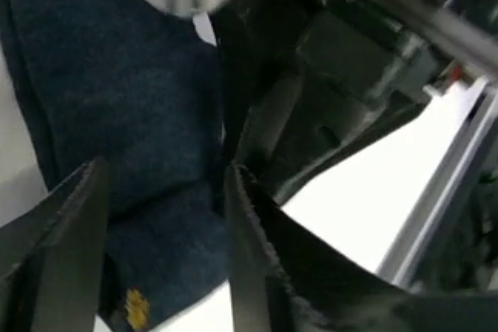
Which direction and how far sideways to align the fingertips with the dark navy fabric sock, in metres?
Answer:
left 0.020
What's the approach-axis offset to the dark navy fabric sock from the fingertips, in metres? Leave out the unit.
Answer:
0.055
